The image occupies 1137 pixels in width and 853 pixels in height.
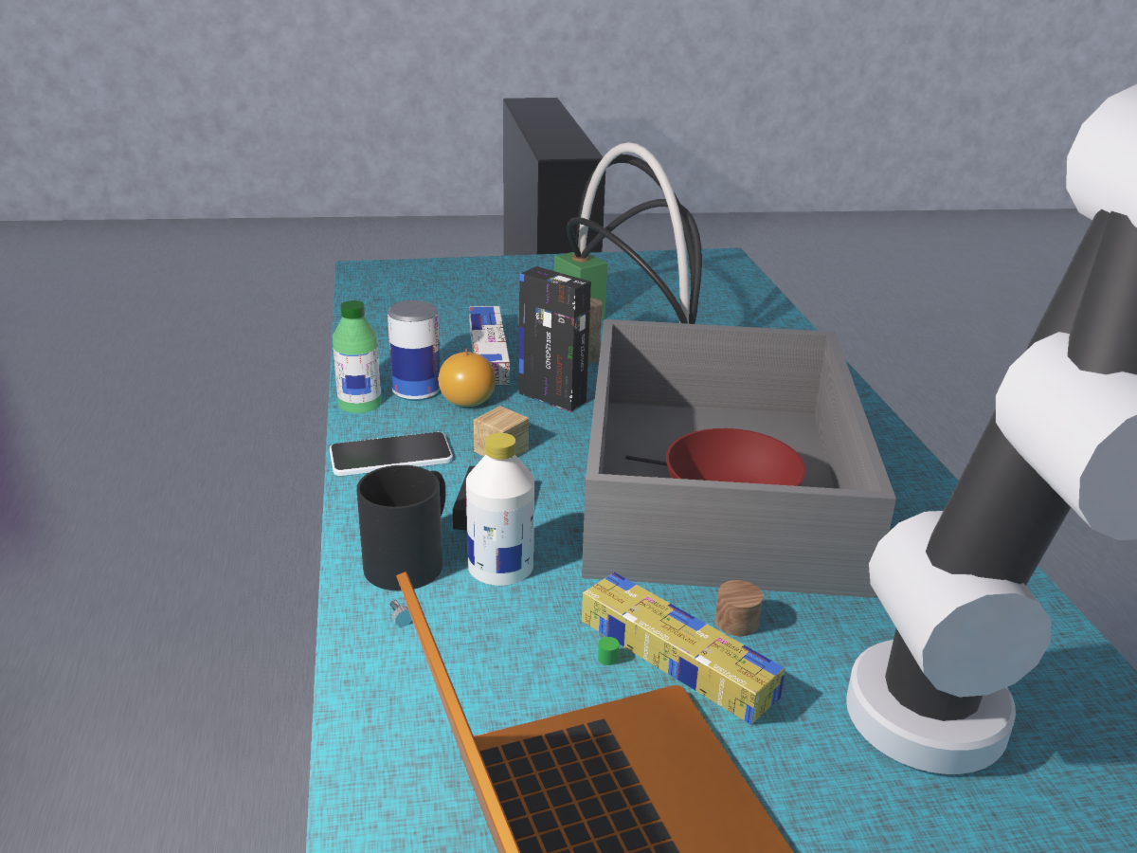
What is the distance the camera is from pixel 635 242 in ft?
14.116

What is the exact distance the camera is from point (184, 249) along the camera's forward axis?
4.079 meters

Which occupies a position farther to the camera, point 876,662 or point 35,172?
point 35,172

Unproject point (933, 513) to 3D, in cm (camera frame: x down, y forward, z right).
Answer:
(7.3, 88.6, 30.7)

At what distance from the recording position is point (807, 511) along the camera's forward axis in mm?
1031

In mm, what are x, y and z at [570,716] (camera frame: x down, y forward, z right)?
(248, 900, 2)

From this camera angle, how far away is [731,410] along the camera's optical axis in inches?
55.78

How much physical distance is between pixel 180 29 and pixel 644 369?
11.220 feet

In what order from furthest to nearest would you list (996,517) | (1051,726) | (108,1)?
(108,1)
(1051,726)
(996,517)

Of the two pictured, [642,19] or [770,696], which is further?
[642,19]

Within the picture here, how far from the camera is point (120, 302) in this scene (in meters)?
3.605

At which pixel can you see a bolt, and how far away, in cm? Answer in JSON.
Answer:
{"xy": [400, 614], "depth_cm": 100.6}

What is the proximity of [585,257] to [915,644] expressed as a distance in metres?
0.951

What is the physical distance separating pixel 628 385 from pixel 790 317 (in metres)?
0.428

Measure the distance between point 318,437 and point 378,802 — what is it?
6.857ft

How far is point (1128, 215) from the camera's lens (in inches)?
27.19

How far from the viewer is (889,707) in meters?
0.888

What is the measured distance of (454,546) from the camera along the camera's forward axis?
44.60 inches

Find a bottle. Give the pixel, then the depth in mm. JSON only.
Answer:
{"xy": [356, 360], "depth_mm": 1352}
